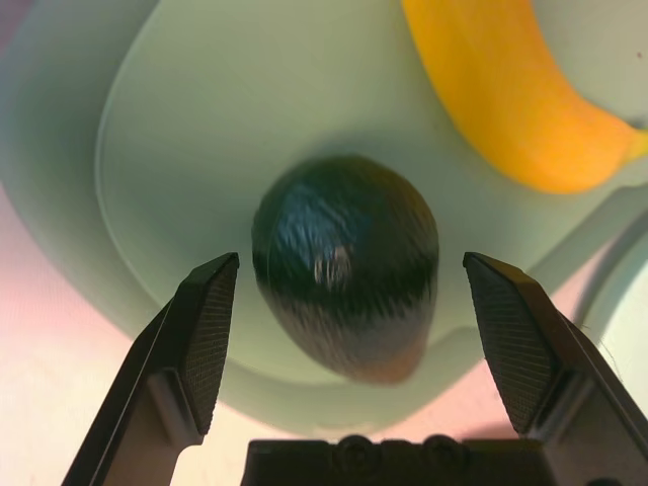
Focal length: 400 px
The camera depth at the spot at (312,402) is 0.176 m.
The estimated depth of the spot at (20,317) from the camera is 0.144 m.
In this image, the depth of the spot at (413,80) is roughly 0.151 m.
Checking the spot at (203,352) against the spot at (543,249), the farther from the camera turns out to be the spot at (543,249).
